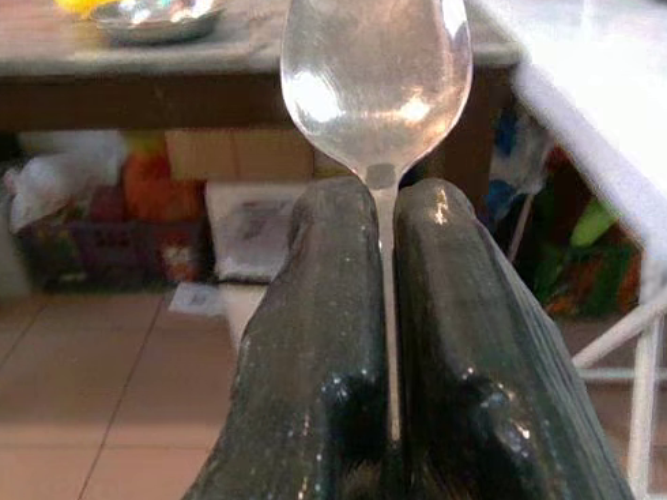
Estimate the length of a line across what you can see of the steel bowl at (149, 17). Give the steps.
Physical size ≈ 14.4 cm
Endpoints: (96, 23), (222, 11)
Size in the image = √((222 − 96)² + (23 − 11)²) = 127 px
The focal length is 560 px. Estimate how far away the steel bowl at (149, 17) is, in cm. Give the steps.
Depth = focal length × physical size / size in the image = 560 × 14.4 / 127 = 63.5 cm
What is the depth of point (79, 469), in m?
0.925
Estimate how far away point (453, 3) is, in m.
0.116
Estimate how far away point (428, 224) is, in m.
0.077
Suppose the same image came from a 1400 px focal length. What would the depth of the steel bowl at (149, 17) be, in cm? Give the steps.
Depth = focal length × physical size / size in the image = 1400 × 14.4 / 127 = 158.7 cm
